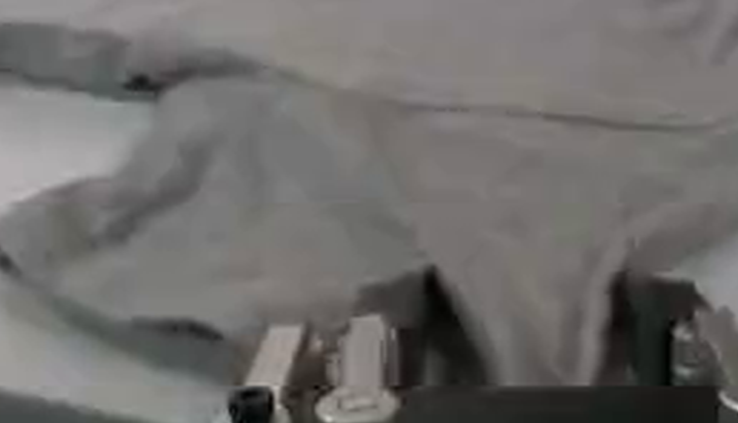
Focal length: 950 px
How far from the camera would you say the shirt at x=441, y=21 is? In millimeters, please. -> about 357 millimeters
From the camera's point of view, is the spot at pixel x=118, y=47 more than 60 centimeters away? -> no
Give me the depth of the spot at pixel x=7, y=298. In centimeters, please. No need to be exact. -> about 25 centimeters
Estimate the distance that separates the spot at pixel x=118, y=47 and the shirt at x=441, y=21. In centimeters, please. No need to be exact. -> about 12 centimeters
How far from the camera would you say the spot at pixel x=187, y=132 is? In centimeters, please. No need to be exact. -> about 29 centimeters
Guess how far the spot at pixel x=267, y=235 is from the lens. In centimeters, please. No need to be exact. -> about 25 centimeters
